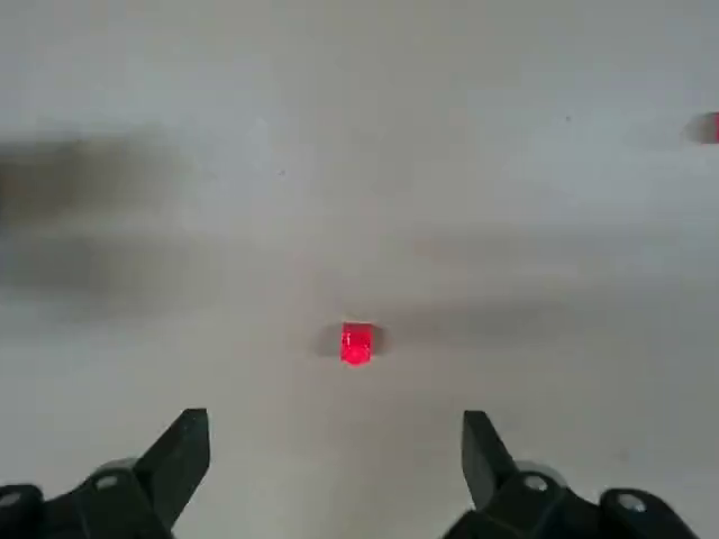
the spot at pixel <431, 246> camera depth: 46.2 cm
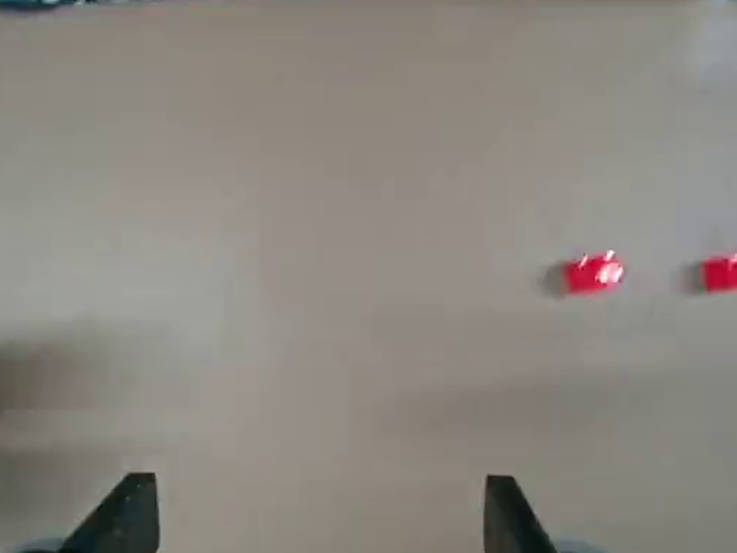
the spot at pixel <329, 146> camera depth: 54.7 cm
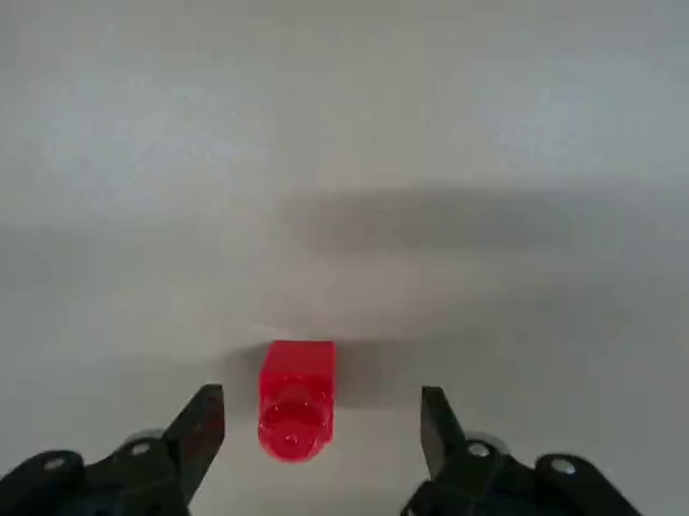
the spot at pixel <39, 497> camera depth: 8.7 cm
